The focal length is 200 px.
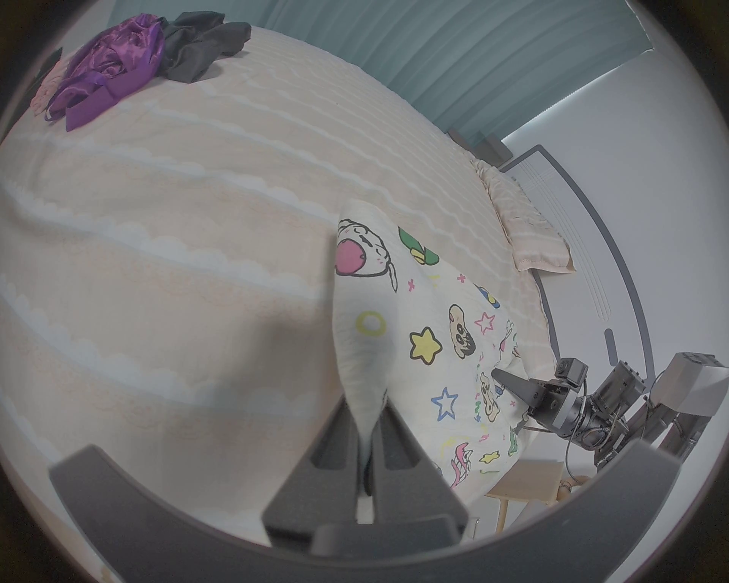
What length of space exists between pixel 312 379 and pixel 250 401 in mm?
40

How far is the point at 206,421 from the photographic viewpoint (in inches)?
3.01

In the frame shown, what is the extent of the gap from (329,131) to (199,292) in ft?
0.90

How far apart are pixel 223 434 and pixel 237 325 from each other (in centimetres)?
6.4

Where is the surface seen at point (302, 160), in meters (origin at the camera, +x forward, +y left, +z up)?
(0.181, 0.066, 0.140)

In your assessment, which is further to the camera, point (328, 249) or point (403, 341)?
point (328, 249)

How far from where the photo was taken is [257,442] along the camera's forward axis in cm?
8.7

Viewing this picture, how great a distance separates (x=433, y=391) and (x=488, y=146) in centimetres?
180.8

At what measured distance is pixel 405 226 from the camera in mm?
240

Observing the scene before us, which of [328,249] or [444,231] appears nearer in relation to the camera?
[328,249]

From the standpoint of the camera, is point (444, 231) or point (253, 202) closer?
point (253, 202)

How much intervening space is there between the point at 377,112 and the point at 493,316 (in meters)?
0.53

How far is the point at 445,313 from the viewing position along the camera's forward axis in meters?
0.14

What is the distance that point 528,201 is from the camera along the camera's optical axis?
0.82 meters

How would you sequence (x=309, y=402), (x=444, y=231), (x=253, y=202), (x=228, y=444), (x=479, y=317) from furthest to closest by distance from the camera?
(x=444, y=231) > (x=479, y=317) > (x=253, y=202) > (x=309, y=402) > (x=228, y=444)

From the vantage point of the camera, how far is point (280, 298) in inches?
4.94

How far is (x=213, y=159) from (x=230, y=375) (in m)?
0.17

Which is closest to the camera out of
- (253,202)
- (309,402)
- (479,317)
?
(309,402)

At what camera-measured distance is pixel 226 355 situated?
9.6 cm

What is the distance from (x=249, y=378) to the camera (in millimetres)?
99

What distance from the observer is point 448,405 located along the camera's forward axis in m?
0.12

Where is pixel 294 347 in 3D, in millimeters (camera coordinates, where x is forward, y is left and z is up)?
(120, 45, -36)

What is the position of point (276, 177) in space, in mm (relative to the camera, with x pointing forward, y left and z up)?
(156, 80, 105)
